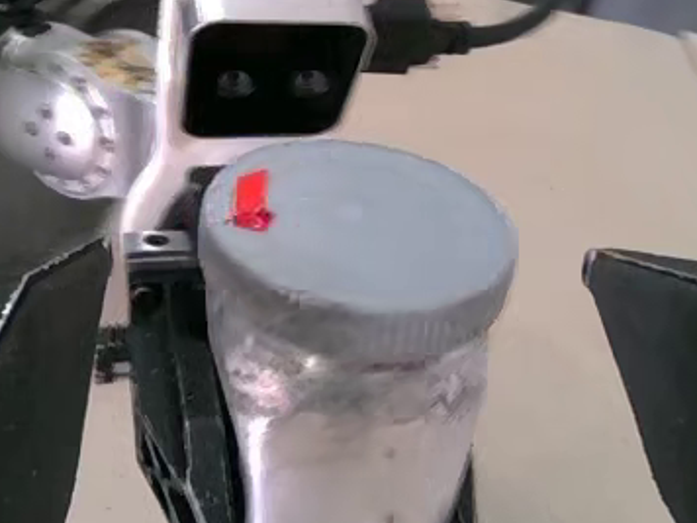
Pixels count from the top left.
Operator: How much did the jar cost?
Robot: Can't tell from the photo.
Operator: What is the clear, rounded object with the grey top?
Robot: A jar with a screw-on lid.
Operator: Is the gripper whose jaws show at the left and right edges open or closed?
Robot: It's open.
Operator: Depth of the point at (367, 218) from the viewer in inches?
Robot: 4.4 in
Operator: Distance of the point at (57, 422) from the lens in inches?
Robot: 3.1 in
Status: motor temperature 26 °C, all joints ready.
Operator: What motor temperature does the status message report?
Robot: 26 °C
Operator: farther from camera: the point at (694, 318) or the lid near (363, 239)?
Robot: the lid near (363, 239)
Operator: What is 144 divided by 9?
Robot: 144 divided by 9 is 16.
